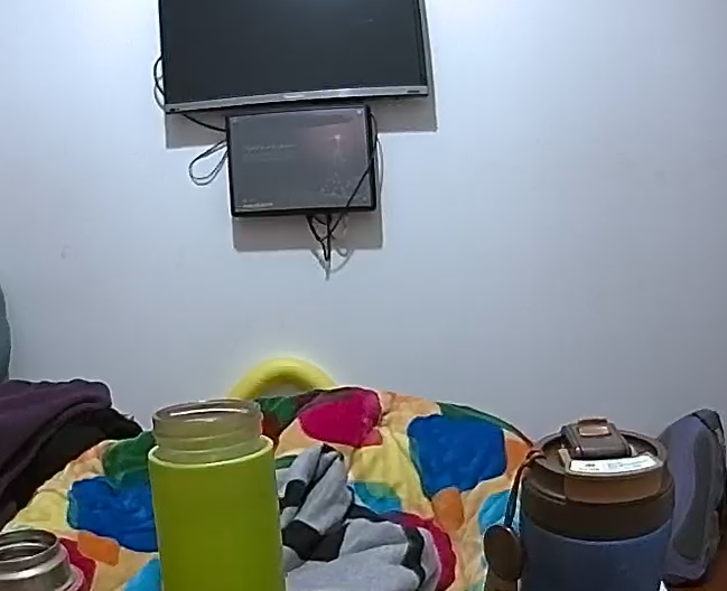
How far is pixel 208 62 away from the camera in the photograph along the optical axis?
188.1cm

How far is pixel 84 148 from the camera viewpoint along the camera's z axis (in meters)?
1.963

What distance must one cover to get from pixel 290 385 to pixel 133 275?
575 mm

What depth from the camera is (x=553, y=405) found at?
2.007 metres

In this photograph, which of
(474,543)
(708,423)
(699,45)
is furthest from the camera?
(699,45)

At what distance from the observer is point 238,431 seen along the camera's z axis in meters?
0.313

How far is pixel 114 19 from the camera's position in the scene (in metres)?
1.929

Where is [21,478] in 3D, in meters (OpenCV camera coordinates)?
(-0.526, 0.276, 0.950)

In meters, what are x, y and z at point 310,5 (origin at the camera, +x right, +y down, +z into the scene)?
(-0.117, -0.836, 1.862)

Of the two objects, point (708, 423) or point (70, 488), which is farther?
point (708, 423)

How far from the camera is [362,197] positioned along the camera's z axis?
1907 mm

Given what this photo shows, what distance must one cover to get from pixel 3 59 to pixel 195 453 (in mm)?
2126

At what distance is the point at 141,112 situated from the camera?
1953 mm

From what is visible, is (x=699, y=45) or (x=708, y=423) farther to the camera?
(x=699, y=45)

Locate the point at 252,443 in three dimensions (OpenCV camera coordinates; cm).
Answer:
(-5.2, 6.9, 31.6)

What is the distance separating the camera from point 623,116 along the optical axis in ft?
6.346

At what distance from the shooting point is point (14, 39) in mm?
1935

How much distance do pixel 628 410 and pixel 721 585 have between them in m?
0.603

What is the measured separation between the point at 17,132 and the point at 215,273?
79.7cm

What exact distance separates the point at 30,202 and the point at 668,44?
6.700 ft

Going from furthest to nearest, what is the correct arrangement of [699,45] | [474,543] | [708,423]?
[699,45] → [708,423] → [474,543]

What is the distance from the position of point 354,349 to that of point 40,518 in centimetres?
125.8
